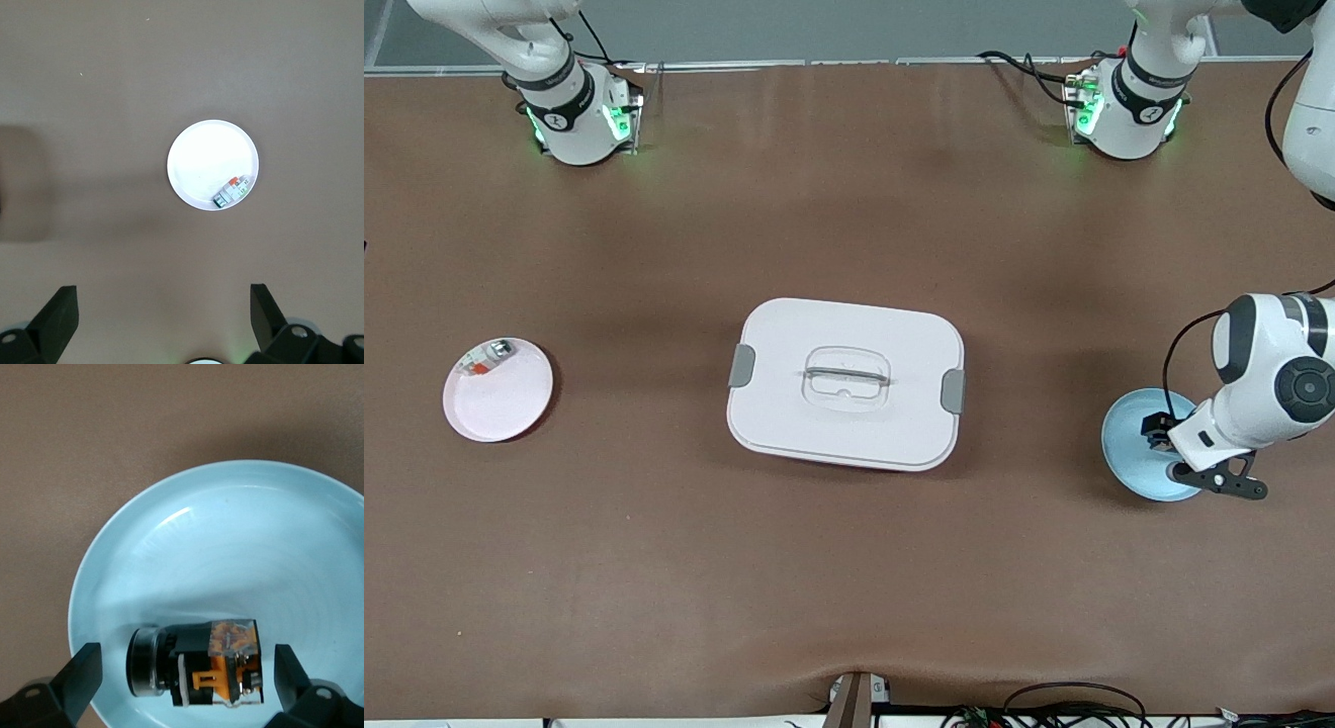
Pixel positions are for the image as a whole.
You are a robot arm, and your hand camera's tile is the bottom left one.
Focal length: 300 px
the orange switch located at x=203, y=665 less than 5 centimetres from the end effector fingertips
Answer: Yes
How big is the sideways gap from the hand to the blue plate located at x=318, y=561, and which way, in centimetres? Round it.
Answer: Should be 7 centimetres to the right.
